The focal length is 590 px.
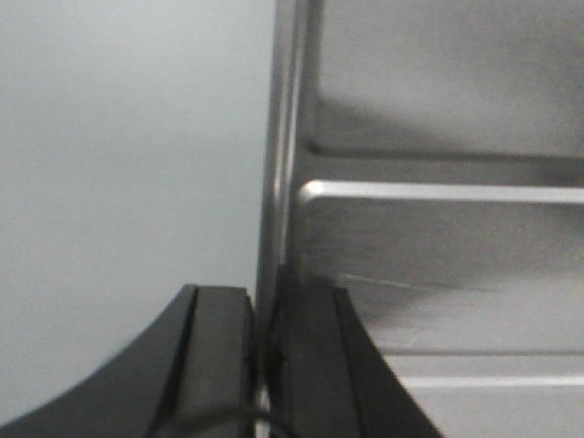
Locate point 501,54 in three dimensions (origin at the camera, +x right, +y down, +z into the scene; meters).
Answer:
(0.043, -0.034, 0.128)

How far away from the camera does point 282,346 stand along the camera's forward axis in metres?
0.097

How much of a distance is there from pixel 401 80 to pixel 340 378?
6.6cm

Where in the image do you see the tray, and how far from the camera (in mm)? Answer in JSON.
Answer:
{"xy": [484, 251], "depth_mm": 139}

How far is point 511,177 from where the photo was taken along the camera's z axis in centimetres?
13.4

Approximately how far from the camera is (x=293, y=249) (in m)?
0.126

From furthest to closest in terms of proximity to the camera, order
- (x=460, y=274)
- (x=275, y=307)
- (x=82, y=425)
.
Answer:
(x=460, y=274)
(x=275, y=307)
(x=82, y=425)

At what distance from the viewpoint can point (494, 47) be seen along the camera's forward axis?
12.7 centimetres

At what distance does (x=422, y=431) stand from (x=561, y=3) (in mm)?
95

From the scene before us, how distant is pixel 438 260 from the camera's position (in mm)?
138

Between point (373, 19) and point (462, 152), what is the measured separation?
35 mm

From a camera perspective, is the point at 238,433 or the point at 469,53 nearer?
the point at 238,433

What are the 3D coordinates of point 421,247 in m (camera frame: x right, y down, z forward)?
(0.029, 0.006, 0.136)

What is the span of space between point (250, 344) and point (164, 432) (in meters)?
0.032

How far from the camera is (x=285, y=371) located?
0.091 meters

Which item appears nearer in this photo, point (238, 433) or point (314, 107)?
point (238, 433)

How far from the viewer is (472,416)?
0.502ft

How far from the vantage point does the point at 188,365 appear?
0.301 feet
